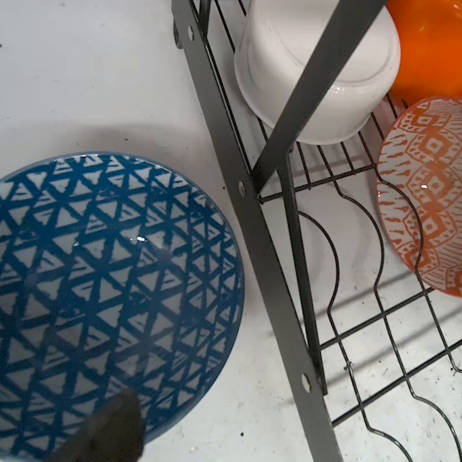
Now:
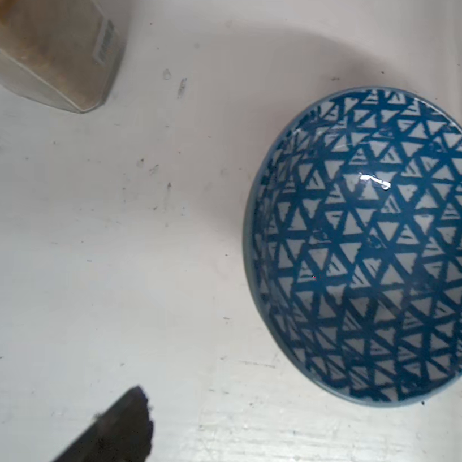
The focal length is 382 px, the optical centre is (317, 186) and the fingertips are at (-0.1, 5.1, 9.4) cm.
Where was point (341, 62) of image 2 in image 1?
[77, 141]
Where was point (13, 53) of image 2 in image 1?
out of view
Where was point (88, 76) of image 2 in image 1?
out of view
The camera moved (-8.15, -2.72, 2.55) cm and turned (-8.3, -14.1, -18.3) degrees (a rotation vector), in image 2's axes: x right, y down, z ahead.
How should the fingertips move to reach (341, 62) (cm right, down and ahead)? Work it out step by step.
In image 1: (77, 141)
Lens distortion: small
With the camera's turn undone = (77, 141) rotated by (8.3, 14.1, 18.3) degrees = (217, 37)
Shift in x = 217 - 341 = -124 px
Pixels from centre = 217 - 317 = -100 px
Depth = (focal length · move right - pixels from centre · move ahead) / shift = (382 · (-8.15) - (-100) · 2.55) / (-124) = (-3113.3 - (-255)) / (-124) = -2858.3 / (-124) = 23.1 cm
Right of the camera ≈ 1.4 cm
Down from the camera ≈ -7.0 cm
Offset = (right, down, depth) - fingertips = (1.4, -7.0, 23.1) - (-0.1, 5.1, 9.4) = (1.5, -12.1, 13.7) cm
If I closed now, would that point be between the fingertips? no
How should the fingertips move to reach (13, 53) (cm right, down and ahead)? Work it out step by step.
In image 1: out of view, so can't triangulate
Depth by eye ≈ 13.9 cm
Right of the camera ≈ -11.1 cm
Down from the camera ≈ -4.5 cm
Offset = (right, down, depth) - fingertips = (-11.1, -4.5, 13.9) - (-0.1, 5.1, 9.4) = (-11.0, -9.6, 4.5) cm
If I closed now, would that point be between the fingertips? no
